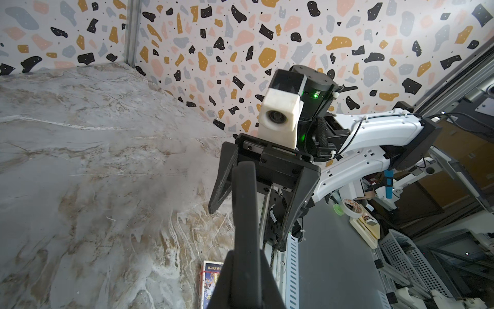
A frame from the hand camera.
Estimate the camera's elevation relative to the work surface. It's 37.9cm up.
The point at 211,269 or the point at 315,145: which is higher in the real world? It's the point at 315,145.
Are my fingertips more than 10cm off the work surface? Yes.
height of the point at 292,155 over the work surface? Its height is 29.2cm.
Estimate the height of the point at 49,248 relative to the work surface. It's 0.0cm up.
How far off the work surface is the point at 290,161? Its height is 28.9cm.
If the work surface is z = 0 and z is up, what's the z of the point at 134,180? It's 0.0cm up.
